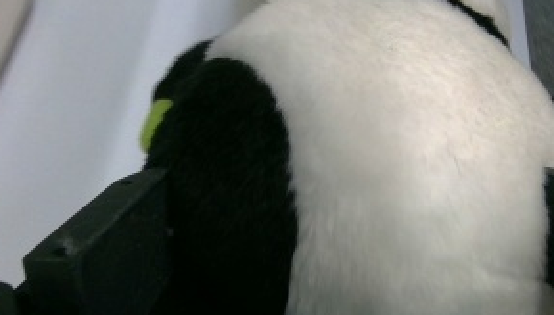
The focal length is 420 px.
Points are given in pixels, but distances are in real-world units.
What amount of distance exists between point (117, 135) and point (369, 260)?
20.8 centimetres

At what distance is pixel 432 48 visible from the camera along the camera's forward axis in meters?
0.09

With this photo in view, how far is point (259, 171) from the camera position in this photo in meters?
0.09

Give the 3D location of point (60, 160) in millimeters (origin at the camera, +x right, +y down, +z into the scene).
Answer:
(-124, 2, 252)

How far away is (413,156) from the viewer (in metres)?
0.08

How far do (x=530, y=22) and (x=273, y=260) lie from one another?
1167mm

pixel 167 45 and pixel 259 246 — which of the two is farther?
pixel 167 45

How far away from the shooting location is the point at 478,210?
0.258 ft

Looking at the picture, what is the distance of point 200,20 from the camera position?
274 millimetres

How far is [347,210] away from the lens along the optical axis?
8.2 cm

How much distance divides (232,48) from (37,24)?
248mm

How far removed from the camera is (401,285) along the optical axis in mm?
79

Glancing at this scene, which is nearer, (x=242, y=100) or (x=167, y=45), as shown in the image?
(x=242, y=100)

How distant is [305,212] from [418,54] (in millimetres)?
41

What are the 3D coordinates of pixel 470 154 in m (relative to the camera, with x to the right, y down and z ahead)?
(0.039, -0.001, 0.079)

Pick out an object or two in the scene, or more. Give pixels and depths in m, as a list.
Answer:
- panda [409, 179]: 0.079 m

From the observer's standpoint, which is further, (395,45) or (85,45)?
(85,45)

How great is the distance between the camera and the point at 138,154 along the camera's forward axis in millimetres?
247
